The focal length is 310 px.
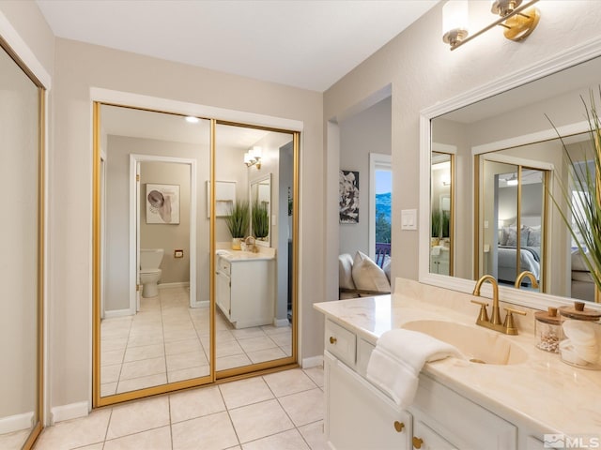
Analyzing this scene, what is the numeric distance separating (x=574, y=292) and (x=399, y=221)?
941 millimetres

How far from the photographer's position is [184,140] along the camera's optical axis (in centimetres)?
240

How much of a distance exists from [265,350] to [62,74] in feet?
8.31

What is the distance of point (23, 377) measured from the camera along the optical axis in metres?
1.62

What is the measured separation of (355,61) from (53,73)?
201 cm

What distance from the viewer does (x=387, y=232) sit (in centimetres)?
411

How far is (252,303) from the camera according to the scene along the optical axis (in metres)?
2.81

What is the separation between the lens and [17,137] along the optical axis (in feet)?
5.10

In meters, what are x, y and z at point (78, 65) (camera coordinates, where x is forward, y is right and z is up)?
(2.03, -1.46, 1.05)

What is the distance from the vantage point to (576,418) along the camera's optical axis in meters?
0.68

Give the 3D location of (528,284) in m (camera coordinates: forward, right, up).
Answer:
(1.29, 0.95, -0.25)

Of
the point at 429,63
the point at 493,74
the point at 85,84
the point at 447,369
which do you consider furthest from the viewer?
the point at 85,84

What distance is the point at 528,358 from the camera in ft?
3.38

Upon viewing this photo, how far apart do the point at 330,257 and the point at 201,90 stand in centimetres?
171

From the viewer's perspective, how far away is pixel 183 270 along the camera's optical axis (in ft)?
8.11

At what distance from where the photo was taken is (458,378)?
0.88 m

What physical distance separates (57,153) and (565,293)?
109 inches

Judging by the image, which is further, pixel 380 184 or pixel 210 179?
pixel 380 184

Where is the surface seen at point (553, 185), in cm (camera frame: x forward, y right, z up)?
(119, 97, 15)

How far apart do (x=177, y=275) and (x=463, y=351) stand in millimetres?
2032

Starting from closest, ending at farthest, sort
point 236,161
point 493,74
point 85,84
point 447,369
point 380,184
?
point 447,369 → point 493,74 → point 85,84 → point 236,161 → point 380,184

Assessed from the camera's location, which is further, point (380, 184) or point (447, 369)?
point (380, 184)

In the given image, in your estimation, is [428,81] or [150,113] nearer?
[428,81]
